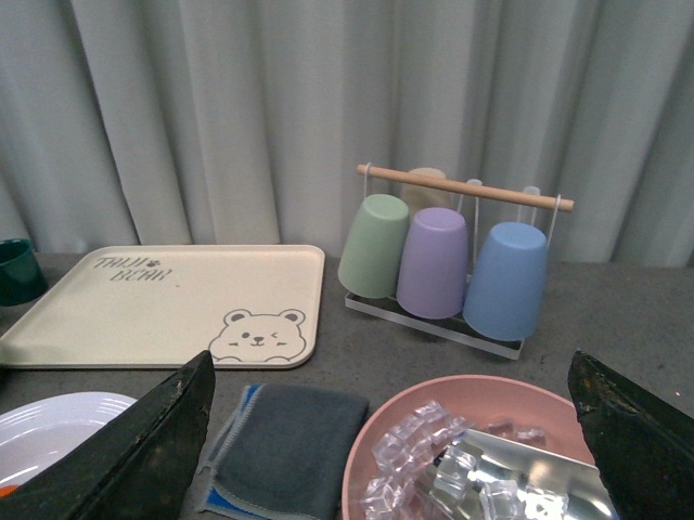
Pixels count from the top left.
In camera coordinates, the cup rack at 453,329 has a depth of 52.0 cm.
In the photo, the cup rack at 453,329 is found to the right of the gripper.
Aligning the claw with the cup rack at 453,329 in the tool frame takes 11.9 cm to the right and 25.8 cm down.
